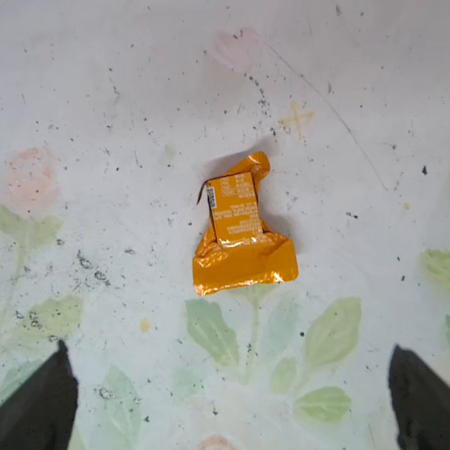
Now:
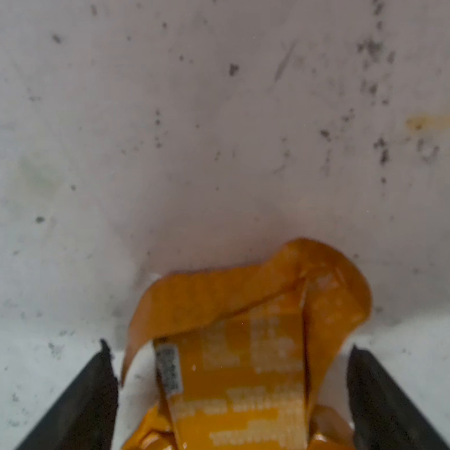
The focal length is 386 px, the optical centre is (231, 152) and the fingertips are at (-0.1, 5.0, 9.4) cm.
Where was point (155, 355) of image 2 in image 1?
[208, 194]
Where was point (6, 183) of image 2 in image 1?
[160, 153]
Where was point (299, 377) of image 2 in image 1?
[254, 199]
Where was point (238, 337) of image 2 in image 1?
[232, 182]
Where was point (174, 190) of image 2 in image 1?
[210, 151]
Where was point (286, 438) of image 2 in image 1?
[254, 229]
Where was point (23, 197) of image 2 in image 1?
[164, 158]
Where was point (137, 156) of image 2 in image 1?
[199, 141]
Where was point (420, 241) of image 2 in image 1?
[294, 162]
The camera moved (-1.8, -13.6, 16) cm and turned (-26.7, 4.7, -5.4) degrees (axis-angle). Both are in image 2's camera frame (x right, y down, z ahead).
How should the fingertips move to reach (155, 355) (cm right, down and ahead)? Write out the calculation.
In image 1: (208, 194)
Lens distortion: small
With the camera's turn undone = (208, 194) rotated by (26.7, -4.7, 5.4) degrees = (178, 3)
Parallax in y = 3 − 355 = -352 px
Pixels from centre = 3 − 152 = -149 px
Depth = (focal length × move down − pixels from centre × move ahead) / parallax = (386 × (-13.6) − (-149) × 16) / (-352) = (-5249.6 − (-2384)) / (-352) = -2865.6 / (-352) = 8.1 cm
Right of the camera ≈ -1.6 cm
Down from the camera ≈ 4.0 cm
Offset = (right, down, depth) − fingertips = (-1.6, 4.0, 8.1) − (-0.1, 5.0, 9.4) = (-1.5, -1.0, -1.3) cm
Would the fingertips close on that exact spot? maybe
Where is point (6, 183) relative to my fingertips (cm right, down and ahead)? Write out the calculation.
In image 1: (160, 153)
Lens distortion: small
With the camera's turn undone = (160, 153) rotated by (26.7, -4.7, 5.4) degrees = (125, -53)
Parallax in y = -53 − 183 = -236 px
Pixels from centre = -53 − 152 = -205 px
Depth = (focal length × move down − pixels from centre × move ahead) / parallax = (386 × (-13.6) − (-205) × 16) / (-236) = (-5249.6 − (-3280)) / (-236) = -1969.6 / (-236) = 8.3 cm
Right of the camera = (x − centre x) × depth / focal length = (6 − 231) × 8.3 / 386 = -4.8 cm
Down from the camera = (y − centre y) × depth / focal length = (183 − 152) × 8.3 / 386 = 0.7 cm
Offset = (right, down, depth) − fingertips = (-4.8, 0.7, 8.3) − (-0.1, 5.0, 9.4) = (-4.7, -4.3, -1.1) cm
Would the fingertips close on that exact spot? no
